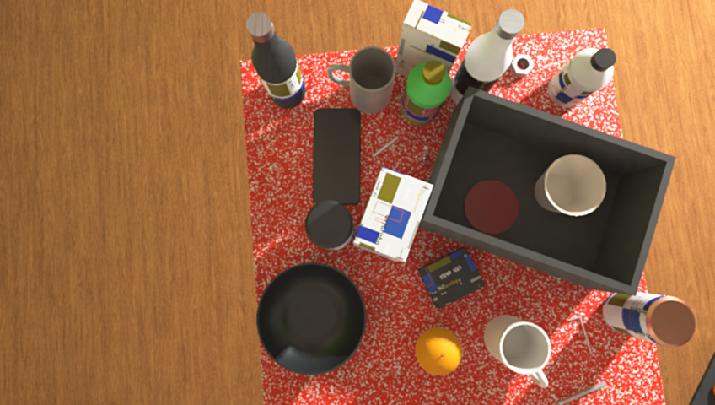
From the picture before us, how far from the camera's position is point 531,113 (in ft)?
2.181

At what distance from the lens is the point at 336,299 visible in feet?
2.461

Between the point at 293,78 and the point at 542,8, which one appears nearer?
the point at 293,78

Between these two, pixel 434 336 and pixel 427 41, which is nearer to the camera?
pixel 427 41

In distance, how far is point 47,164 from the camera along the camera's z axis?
170.0 centimetres

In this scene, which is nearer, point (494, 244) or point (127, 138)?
point (494, 244)

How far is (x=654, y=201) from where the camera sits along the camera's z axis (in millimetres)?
652

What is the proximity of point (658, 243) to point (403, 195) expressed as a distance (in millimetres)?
1457

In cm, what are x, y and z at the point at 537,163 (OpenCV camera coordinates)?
(29.3, -6.4, 77.5)

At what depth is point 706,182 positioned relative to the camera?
168.5 centimetres

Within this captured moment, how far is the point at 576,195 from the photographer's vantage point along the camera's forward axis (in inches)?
29.72

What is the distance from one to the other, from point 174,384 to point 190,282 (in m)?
0.343

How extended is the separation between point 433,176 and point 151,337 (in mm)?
1327

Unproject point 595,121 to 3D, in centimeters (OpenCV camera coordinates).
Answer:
(39.2, -13.3, 78.6)

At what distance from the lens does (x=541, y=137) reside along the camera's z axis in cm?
73.0

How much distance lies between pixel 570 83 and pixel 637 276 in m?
0.295

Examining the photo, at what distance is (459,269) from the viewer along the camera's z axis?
2.398 feet
